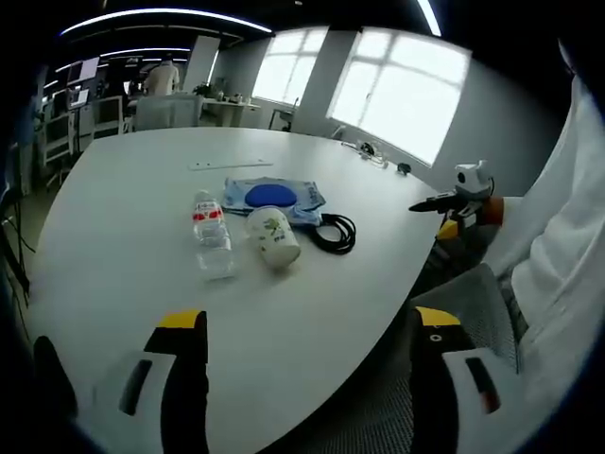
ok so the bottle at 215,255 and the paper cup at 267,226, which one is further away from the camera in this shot The paper cup
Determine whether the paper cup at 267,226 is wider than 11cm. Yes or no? No
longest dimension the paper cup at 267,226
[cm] Around 9.9cm
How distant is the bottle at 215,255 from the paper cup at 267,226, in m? Around 0.089m
